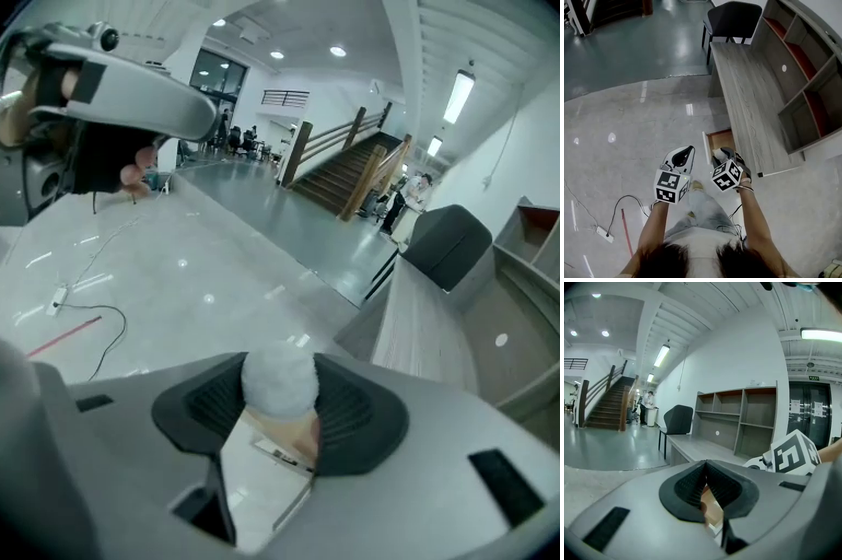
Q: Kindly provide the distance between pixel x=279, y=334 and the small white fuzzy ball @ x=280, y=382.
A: Roughly 3 ft
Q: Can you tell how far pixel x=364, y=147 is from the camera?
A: Roughly 11 ft
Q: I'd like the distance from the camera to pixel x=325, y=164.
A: Roughly 10 ft
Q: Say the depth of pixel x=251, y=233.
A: Roughly 5 ft
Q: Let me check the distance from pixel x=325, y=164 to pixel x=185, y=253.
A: Roughly 11 ft
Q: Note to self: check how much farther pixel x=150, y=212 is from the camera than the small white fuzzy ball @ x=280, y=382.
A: Roughly 5 ft
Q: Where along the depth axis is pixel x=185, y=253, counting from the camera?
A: Roughly 4 ft
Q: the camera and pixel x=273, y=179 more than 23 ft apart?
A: Nope
